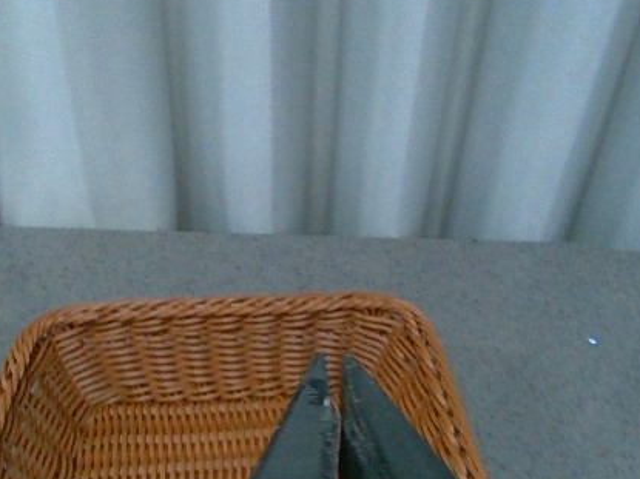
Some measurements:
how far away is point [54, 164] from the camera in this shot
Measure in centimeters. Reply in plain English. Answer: In camera coordinates, point [54, 164] has a depth of 51.7 centimeters.
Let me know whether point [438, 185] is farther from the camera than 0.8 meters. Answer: no
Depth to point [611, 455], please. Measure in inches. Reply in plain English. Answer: Point [611, 455] is at a depth of 15.1 inches.
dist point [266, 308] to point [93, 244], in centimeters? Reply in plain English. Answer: As the crow flies, point [266, 308] to point [93, 244] is 24.7 centimeters.
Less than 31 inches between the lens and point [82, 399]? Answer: yes
